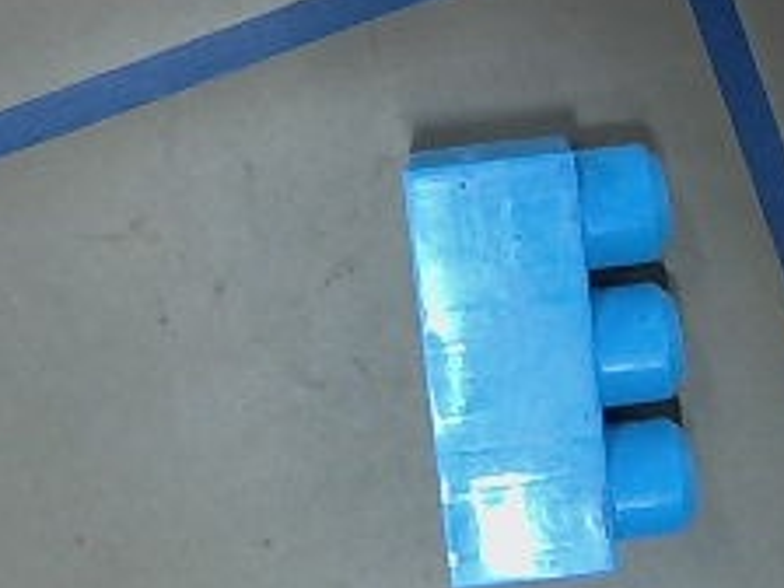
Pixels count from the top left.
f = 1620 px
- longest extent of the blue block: 9.7 cm
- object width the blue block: 5.7 cm
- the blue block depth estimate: 35.2 cm
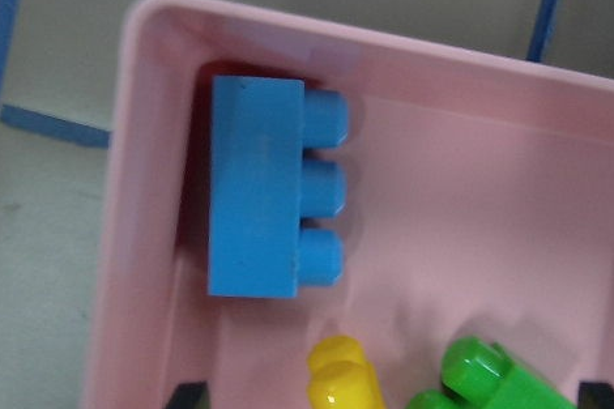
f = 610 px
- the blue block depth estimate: 27.5 cm
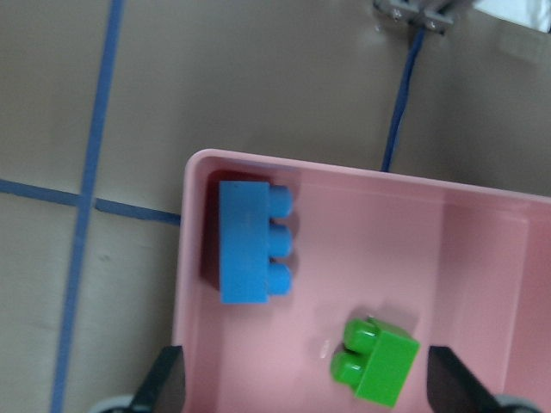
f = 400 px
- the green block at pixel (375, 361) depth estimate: 33.0 cm
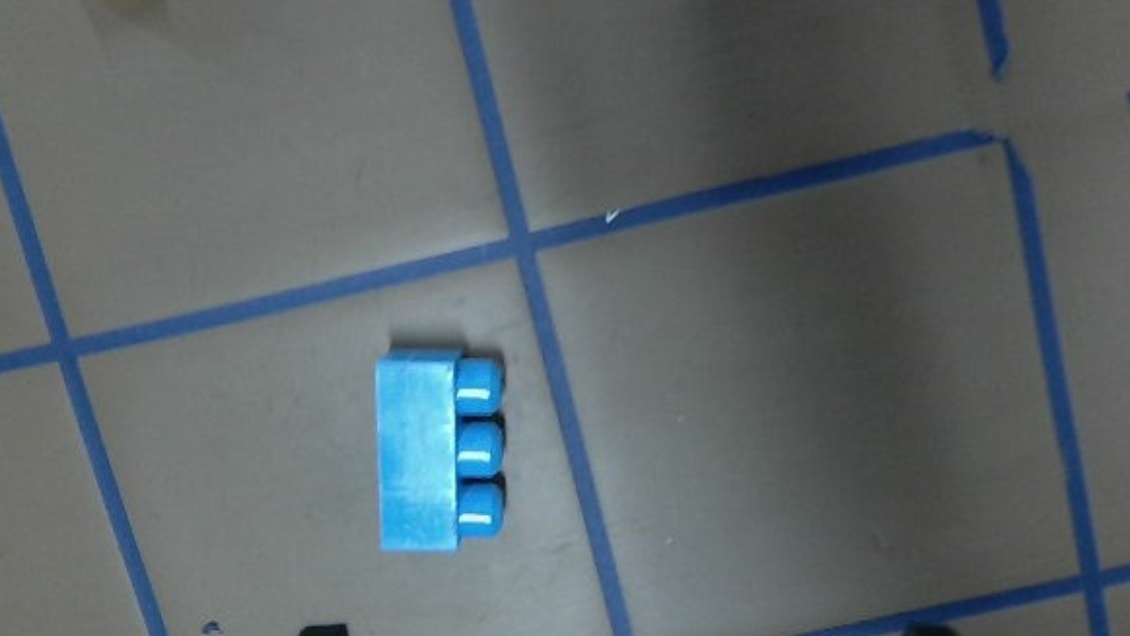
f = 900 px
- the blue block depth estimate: 42.3 cm
